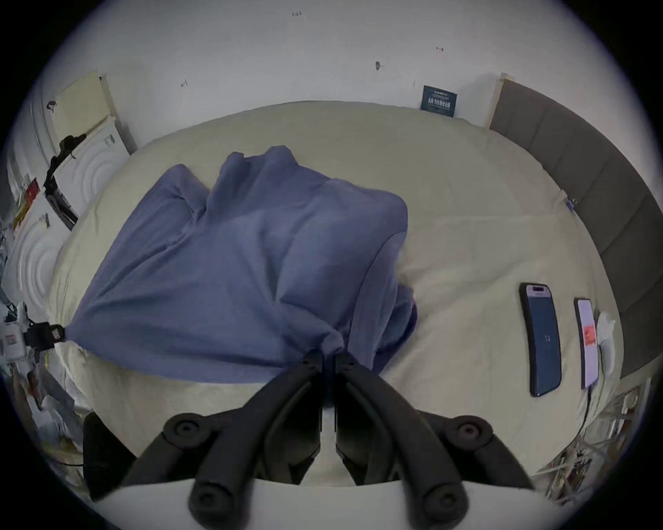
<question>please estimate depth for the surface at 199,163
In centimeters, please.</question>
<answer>It's about 35.5 centimeters away.</answer>
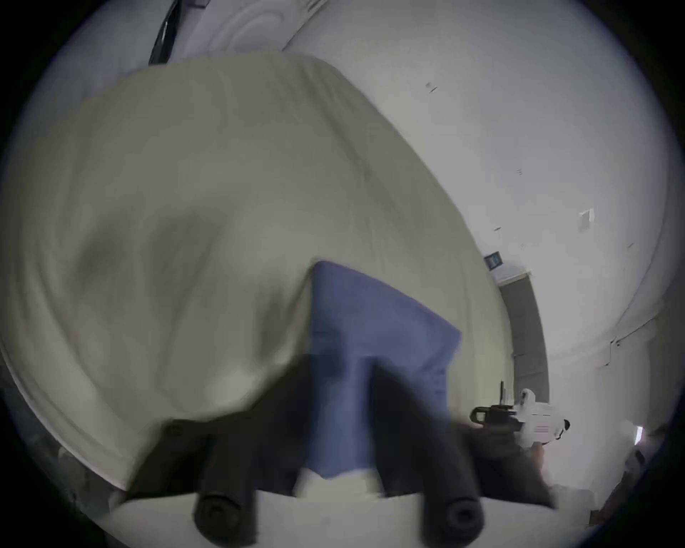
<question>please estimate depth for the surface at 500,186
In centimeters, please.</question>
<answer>It's about 86.1 centimeters away.</answer>
